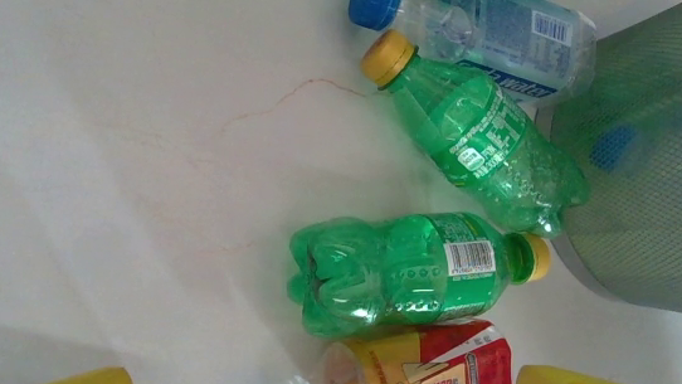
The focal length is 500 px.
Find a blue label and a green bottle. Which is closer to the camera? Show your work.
Blue label: at (500, 77), depth ≈ 30.4 cm
Green bottle: at (413, 268), depth ≈ 25.0 cm
Comparison: 25.0 < 30.4
Answer: green bottle
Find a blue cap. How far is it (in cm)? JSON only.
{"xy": [374, 1], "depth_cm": 27.4}
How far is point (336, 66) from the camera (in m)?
0.304
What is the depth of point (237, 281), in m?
0.269
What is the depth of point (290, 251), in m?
0.282
